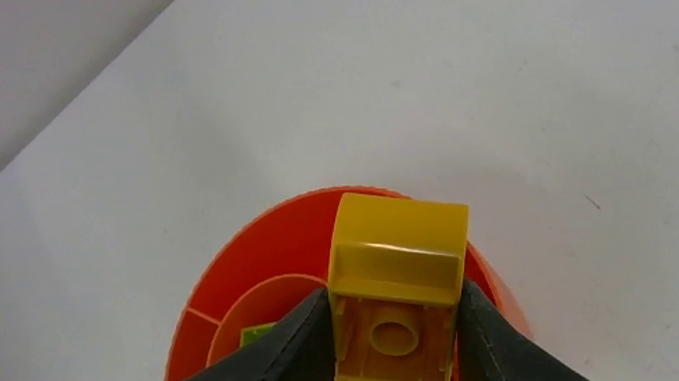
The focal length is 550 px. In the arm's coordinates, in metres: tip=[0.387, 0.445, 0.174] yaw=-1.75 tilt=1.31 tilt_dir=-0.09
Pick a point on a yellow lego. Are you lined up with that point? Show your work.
Yellow lego: pixel (397, 291)
Going straight down, the gripper lands at: (397, 296)
Offset right in the picture: about 0.008 m
Offset up in the picture: about -0.007 m
Picture right, in the arm's axes = (cos(yaw), sin(yaw)) = (cos(-1.75), sin(-1.75)) = (-0.178, -0.984)
Picture up, in the arm's axes = (-sin(yaw), cos(yaw)) = (0.984, -0.178)
Move = offset right * picture right + offset up * picture up = 0.008 * (-0.178, -0.984) + (-0.007) * (0.984, -0.178) = (-0.008, -0.007) m
Target = tip + move = (0.387, 0.445) + (-0.008, -0.007) = (0.379, 0.438) m
Distance to move = sqrt((-0.008)^2 + (-0.007)^2) = 0.011 m
Lined up (within 0.02 m)? 0.011 < 0.02, so yes
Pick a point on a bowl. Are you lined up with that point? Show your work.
Bowl: pixel (270, 244)
Going straight down, the gripper lands at: (397, 296)
Offset right in the picture: about -0.084 m
Offset up in the picture: about 0.049 m
Picture right, in the arm's axes = (cos(yaw), sin(yaw)) = (cos(-1.75), sin(-1.75)) = (-0.178, -0.984)
Picture up, in the arm's axes = (-sin(yaw), cos(yaw)) = (0.984, -0.178)
Move = offset right * picture right + offset up * picture up = -0.084 * (-0.178, -0.984) + 0.049 * (0.984, -0.178) = (0.063, 0.074) m
Target = tip + move = (0.387, 0.445) + (0.063, 0.074) = (0.450, 0.519) m
Distance to move = sqrt(0.063^2 + 0.074^2) = 0.097 m
Lined up (within 0.02 m)? 0.097 >= 0.02, so no
